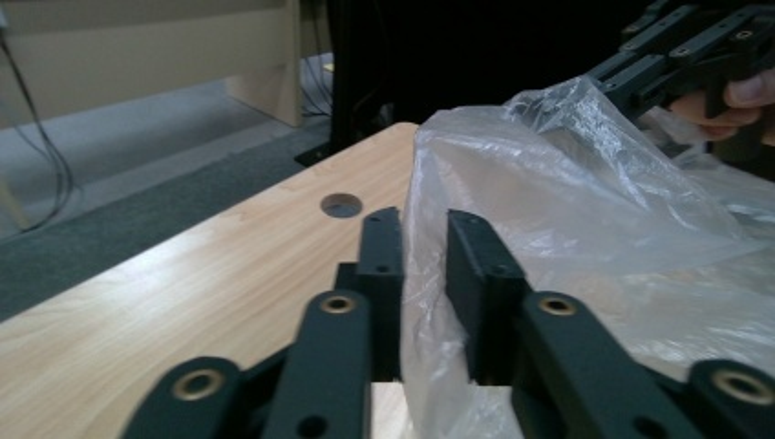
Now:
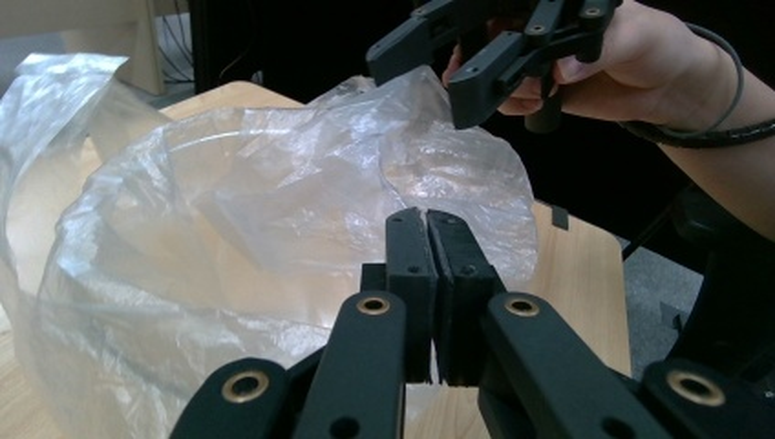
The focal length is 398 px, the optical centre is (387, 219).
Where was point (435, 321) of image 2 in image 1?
on the gripper
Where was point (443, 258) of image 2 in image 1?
on the gripper
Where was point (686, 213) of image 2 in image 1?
out of view
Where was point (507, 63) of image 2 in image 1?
moved
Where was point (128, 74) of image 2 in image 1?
[274, 109]
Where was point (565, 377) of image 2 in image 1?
on the gripper
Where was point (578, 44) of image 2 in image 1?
moved
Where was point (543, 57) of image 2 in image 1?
moved
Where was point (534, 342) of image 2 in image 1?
on the gripper
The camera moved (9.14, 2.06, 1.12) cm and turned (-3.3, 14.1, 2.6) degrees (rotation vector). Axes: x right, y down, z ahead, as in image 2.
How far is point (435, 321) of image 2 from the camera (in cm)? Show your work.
In image 1: it moves with the camera, so can't triangulate
Depth ≈ 8.4 cm
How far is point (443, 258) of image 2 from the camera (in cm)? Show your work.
In image 1: it moves with the camera, so can't triangulate
Depth ≈ 8.7 cm
